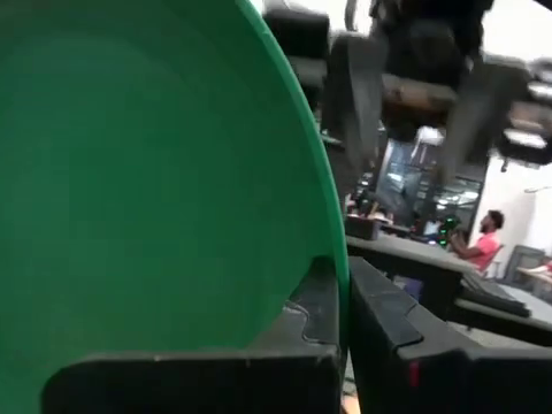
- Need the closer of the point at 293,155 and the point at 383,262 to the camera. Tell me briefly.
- That would be the point at 293,155.
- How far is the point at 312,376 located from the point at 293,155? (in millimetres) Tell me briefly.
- Roughly 90 mm.
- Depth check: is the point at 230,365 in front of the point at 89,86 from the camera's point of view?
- Yes
